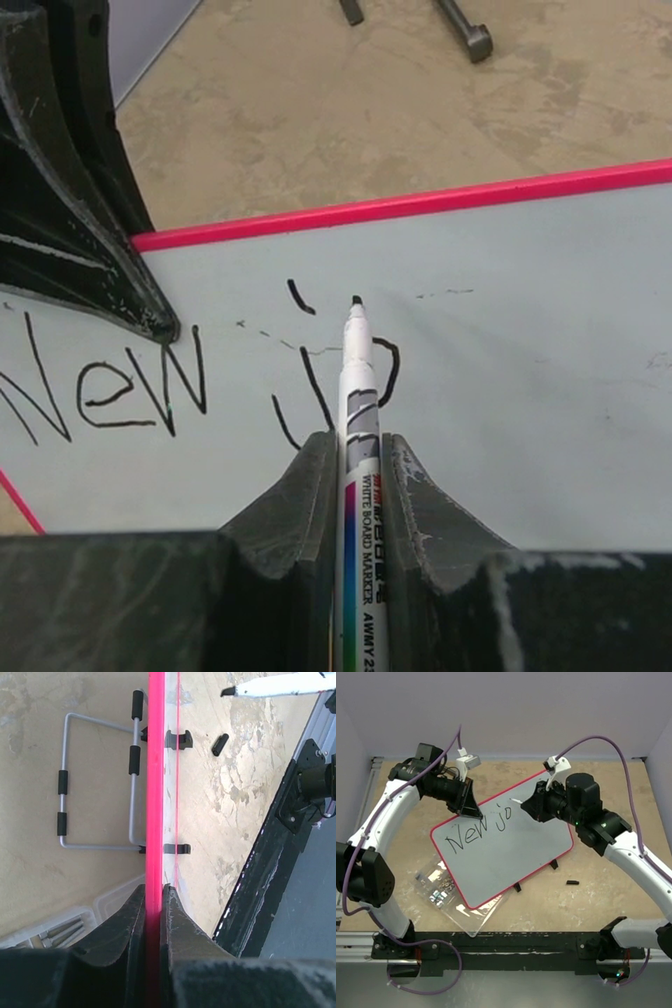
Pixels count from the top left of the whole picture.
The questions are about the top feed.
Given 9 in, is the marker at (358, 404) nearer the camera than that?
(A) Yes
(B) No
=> (A) Yes
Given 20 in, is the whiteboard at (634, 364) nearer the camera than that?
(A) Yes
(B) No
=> (A) Yes
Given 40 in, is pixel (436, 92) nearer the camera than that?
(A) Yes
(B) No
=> (A) Yes
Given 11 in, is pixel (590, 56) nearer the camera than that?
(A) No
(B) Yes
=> (A) No
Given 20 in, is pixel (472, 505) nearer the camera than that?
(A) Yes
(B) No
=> (A) Yes
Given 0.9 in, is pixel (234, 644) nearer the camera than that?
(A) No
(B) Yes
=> (A) No
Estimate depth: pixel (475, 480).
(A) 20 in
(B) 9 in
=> (B) 9 in
